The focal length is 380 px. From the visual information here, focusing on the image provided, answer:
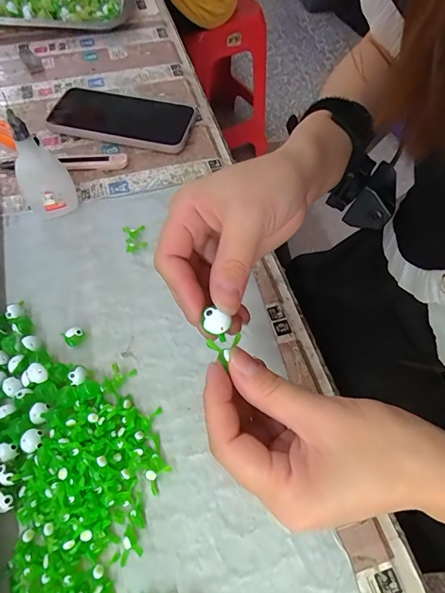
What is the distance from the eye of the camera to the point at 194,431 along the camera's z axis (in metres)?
0.271

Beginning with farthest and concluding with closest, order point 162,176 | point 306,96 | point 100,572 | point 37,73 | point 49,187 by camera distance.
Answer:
point 306,96
point 37,73
point 162,176
point 49,187
point 100,572

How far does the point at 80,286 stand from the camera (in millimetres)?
337

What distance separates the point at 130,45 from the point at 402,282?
504 millimetres

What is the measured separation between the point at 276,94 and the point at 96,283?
1.892m

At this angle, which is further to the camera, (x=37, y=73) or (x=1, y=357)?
(x=37, y=73)

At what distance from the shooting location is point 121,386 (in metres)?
0.288

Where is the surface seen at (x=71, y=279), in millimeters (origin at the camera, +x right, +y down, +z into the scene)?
(-136, -16, 341)

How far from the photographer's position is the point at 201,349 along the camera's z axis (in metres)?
0.304

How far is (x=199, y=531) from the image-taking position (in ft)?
0.787

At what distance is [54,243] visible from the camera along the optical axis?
360 mm

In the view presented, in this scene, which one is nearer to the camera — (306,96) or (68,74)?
(68,74)

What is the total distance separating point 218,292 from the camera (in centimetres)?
18.8

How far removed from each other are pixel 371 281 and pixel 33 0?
0.618 metres

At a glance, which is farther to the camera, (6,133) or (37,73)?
(37,73)

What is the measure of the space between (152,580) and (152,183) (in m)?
0.338

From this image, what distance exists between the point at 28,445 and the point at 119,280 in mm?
147

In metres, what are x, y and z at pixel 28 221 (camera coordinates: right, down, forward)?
(-0.190, -0.073, 0.370)

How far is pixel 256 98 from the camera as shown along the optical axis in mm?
1453

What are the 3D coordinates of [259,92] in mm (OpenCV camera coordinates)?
(140, -768, 1428)

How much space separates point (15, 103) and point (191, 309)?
0.436 meters

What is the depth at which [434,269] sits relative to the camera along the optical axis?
9.34 inches

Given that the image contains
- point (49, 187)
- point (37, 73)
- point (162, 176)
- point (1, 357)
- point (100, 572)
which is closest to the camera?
point (100, 572)
